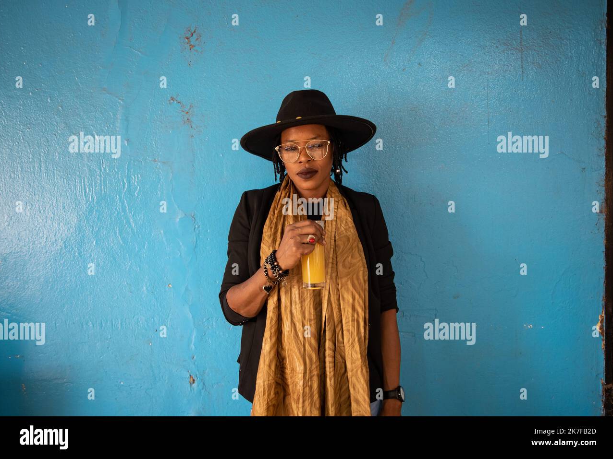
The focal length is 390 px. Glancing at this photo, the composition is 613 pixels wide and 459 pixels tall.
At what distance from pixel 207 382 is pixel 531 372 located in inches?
64.9

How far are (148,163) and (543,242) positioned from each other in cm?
204

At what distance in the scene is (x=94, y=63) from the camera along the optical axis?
6.47 ft

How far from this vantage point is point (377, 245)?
1616mm

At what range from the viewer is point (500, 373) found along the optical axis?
1.97 meters

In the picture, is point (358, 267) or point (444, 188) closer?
point (358, 267)

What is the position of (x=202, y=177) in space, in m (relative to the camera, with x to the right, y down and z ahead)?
(-0.53, -0.26, 1.97)

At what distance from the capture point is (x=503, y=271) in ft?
6.44

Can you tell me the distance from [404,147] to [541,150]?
0.69m

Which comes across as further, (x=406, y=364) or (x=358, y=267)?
(x=406, y=364)

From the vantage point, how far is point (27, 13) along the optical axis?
1.98m

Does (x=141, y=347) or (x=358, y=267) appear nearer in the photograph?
(x=358, y=267)

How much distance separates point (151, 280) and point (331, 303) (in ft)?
3.30

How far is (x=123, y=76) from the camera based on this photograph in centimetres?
196

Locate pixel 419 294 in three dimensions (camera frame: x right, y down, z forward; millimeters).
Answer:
(576, 334, 1974)

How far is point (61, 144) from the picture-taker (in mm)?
1988

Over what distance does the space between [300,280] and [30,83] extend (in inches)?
68.9

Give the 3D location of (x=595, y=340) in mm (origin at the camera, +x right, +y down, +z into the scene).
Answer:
(1460, 560, 1944)

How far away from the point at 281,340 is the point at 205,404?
30.7 inches

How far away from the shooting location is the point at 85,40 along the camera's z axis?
1970 mm

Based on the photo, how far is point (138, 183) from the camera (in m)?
1.98
